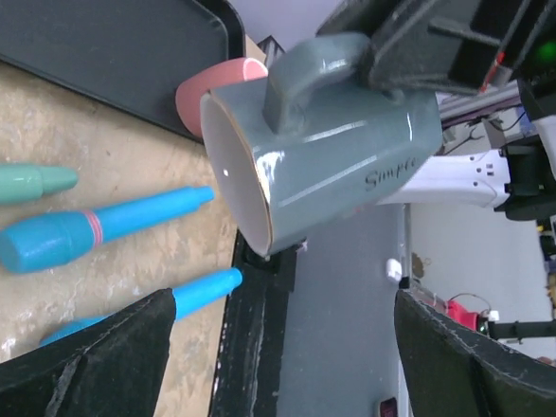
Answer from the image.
Q1. Seen from the wrist camera, should the robot steer its gripper left or right to approach the pink mug near 239,70?
1) left
2) right
A1. 1) left

Q2. Which side edge of the image, left or right, would the black tray near 116,49 reach first if pushed sideways along the shortest route out?
1) left
2) right
A2. 1) left

